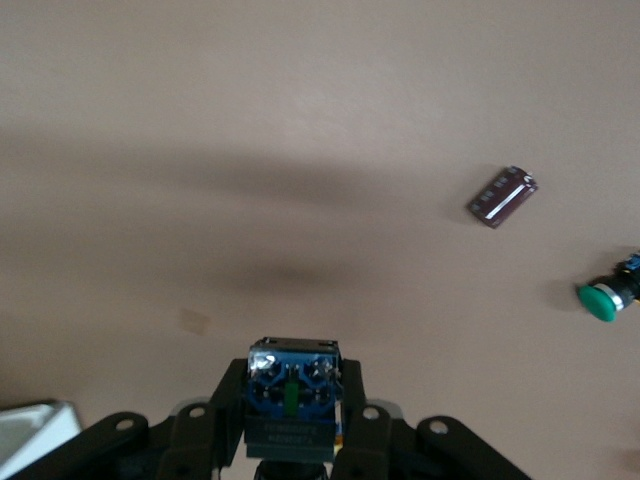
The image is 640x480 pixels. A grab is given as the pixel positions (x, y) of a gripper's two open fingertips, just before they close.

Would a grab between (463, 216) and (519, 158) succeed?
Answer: Yes

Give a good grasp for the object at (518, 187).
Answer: [[479, 177], [518, 214]]

